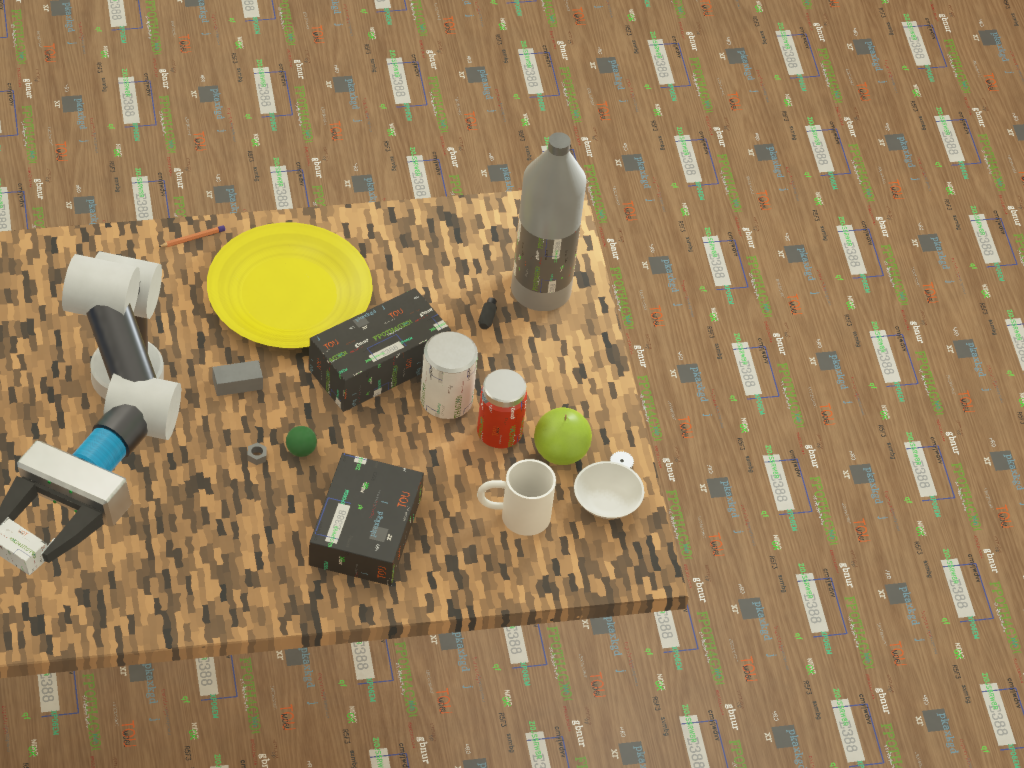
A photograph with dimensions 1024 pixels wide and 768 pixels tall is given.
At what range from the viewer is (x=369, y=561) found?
424.5cm

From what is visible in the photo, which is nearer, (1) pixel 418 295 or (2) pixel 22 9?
(1) pixel 418 295

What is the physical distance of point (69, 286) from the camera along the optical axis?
4130mm

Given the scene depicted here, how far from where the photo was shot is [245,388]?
4459mm

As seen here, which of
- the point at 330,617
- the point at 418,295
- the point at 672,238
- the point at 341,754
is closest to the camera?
the point at 330,617

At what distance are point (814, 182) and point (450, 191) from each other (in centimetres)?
66.1

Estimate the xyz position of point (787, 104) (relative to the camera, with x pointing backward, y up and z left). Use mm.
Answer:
(-5896, 515, -508)

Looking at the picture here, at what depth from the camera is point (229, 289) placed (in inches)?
179.83

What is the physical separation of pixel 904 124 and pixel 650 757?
4.865 ft

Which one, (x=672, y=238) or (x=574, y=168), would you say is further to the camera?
(x=672, y=238)

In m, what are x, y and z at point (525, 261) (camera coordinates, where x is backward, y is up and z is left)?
(-4.533, 0.174, -0.019)

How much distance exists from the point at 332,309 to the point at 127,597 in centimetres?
57.1

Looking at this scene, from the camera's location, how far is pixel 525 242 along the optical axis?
4.51 meters

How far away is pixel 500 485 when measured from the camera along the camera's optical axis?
430.6cm

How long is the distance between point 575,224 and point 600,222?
120.3 centimetres

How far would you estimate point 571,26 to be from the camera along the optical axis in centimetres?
598.2

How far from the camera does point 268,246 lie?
462.3cm
